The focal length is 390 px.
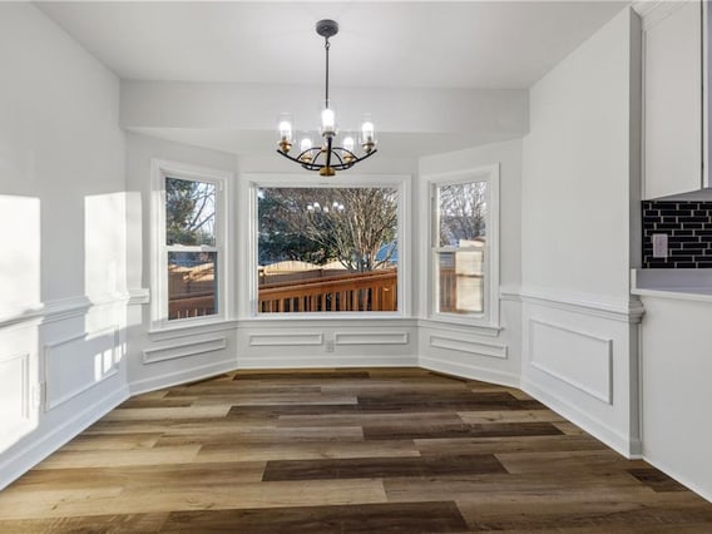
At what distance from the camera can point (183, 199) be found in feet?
11.7

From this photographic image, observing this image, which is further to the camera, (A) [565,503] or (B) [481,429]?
(B) [481,429]

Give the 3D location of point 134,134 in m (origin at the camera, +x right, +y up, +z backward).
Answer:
(-1.85, 1.10, -3.17)

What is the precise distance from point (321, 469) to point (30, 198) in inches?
87.6

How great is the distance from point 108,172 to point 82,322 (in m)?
1.14

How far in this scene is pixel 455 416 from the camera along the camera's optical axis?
112 inches

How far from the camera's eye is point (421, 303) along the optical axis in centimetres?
399

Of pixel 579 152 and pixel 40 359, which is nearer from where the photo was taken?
pixel 40 359

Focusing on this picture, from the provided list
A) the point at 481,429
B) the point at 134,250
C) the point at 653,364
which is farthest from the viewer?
the point at 134,250

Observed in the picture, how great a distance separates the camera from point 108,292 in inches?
112

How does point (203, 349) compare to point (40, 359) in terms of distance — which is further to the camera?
point (203, 349)

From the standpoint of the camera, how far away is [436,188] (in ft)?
13.0

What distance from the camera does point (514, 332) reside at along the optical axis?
349 centimetres

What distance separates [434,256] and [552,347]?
137cm

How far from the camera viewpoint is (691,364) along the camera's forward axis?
6.65 ft

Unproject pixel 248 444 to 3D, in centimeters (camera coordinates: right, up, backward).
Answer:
(-67, -110, -239)

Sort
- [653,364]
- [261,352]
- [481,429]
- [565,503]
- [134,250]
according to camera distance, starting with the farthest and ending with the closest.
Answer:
[261,352] → [134,250] → [481,429] → [653,364] → [565,503]

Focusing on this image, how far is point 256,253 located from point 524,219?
2.53 m

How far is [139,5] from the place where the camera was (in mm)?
2211

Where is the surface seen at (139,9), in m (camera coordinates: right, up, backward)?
(-1.28, 1.52, -2.24)

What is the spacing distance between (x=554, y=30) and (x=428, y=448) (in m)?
2.76

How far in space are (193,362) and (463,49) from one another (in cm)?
339

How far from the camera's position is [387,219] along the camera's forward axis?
162 inches
